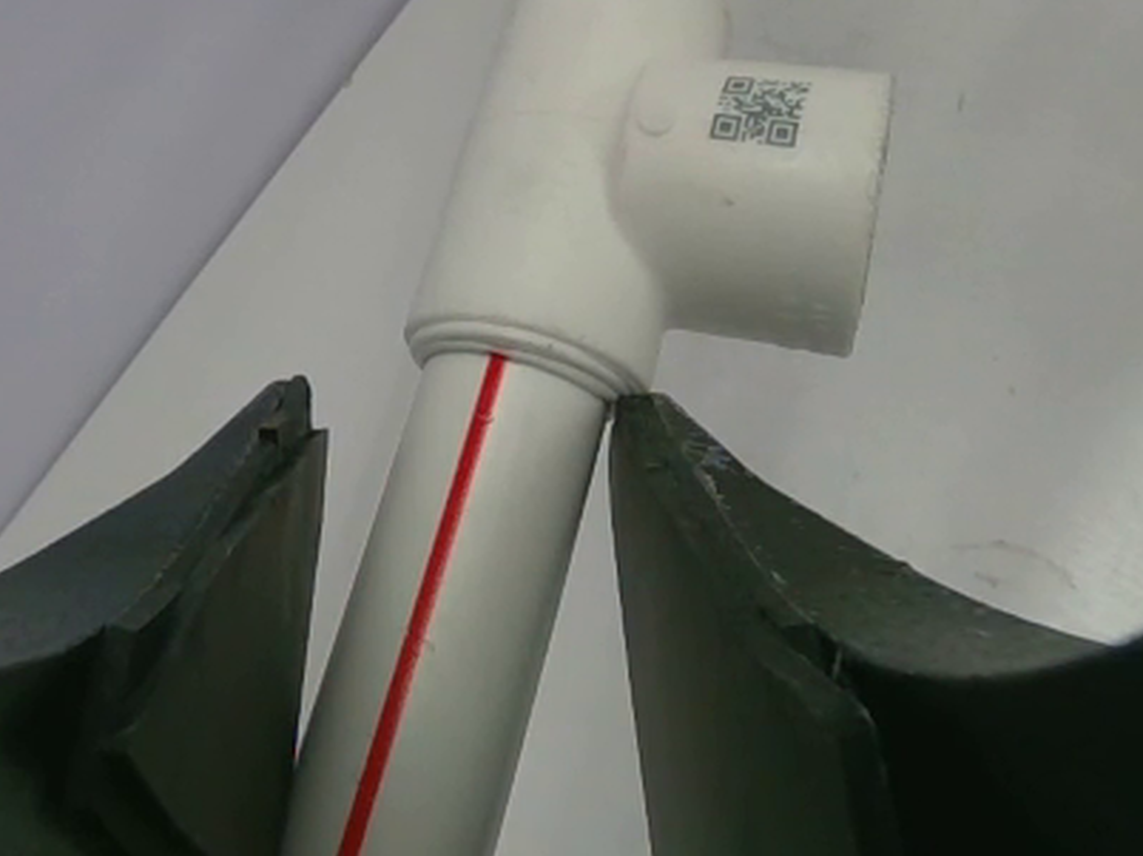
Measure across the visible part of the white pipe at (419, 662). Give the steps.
Actual size ≈ 2.2 cm
Edges: (337, 641), (532, 692)
Size in pixels = sqrt((532 - 337)^2 + (692 - 641)^2) = 202 px
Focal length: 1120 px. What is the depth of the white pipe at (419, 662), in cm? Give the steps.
Depth = focal length * actual size / size in pixels = 1120 * 2.2 / 202 = 12.2 cm
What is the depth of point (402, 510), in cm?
12.3
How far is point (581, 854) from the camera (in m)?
0.454
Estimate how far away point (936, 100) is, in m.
0.537
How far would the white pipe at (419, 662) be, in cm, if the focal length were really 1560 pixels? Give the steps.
Depth = focal length * actual size / size in pixels = 1560 * 2.2 / 202 = 17.0 cm
